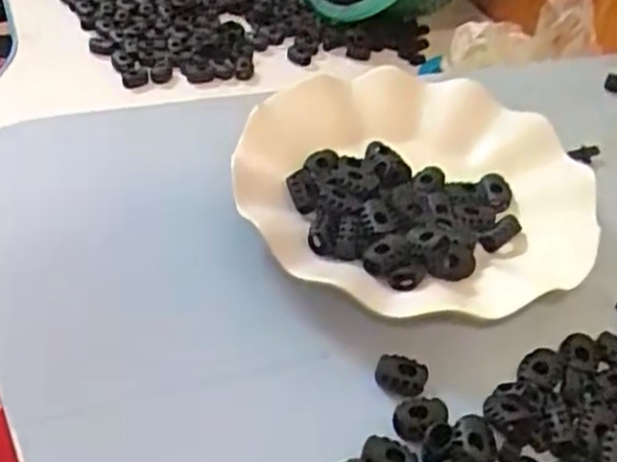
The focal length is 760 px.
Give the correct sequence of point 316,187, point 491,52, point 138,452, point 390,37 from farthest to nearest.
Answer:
point 390,37 > point 491,52 > point 138,452 > point 316,187

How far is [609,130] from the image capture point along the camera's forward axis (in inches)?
19.10

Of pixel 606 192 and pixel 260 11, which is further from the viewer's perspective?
pixel 260 11

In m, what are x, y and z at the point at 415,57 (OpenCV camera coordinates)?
(0.093, -0.153, 0.677)

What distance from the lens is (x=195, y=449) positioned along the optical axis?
550 millimetres

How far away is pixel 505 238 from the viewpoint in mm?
386

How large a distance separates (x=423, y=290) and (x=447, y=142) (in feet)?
0.417

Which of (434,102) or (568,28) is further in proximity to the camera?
(568,28)

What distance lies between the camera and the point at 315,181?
0.397 metres

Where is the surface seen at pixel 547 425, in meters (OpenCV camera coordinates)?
(0.097, 0.079, 0.317)

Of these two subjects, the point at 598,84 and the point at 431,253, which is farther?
the point at 598,84

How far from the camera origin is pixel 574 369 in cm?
33.9

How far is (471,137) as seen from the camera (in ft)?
1.448

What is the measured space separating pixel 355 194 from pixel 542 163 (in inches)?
4.45

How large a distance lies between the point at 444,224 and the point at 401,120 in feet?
0.309

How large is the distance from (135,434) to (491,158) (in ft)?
1.051

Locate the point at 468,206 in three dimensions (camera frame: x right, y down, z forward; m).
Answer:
(0.081, -0.012, 0.395)

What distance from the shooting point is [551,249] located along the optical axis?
374mm

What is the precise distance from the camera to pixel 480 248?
1.259 ft

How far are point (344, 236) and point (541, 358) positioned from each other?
0.339 ft

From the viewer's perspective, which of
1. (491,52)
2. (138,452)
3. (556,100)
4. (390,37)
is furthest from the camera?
(390,37)

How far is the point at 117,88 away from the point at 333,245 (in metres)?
0.332

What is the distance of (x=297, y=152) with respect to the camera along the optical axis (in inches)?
15.84
